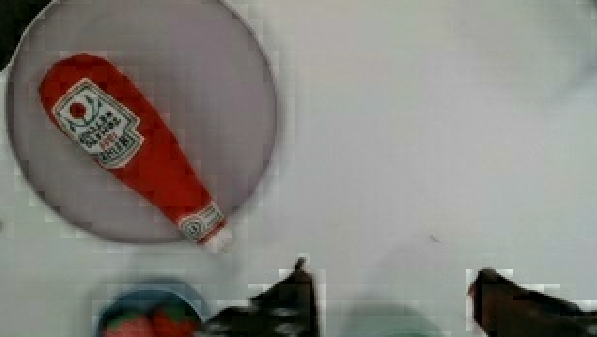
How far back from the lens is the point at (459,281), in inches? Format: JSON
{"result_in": 20.3}
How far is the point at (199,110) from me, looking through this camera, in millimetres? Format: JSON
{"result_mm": 504}
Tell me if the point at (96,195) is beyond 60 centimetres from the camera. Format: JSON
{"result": false}
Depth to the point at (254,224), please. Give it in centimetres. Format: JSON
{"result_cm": 51.0}
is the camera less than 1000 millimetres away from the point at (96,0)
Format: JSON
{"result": true}
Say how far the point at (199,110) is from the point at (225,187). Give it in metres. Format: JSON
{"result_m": 0.069}
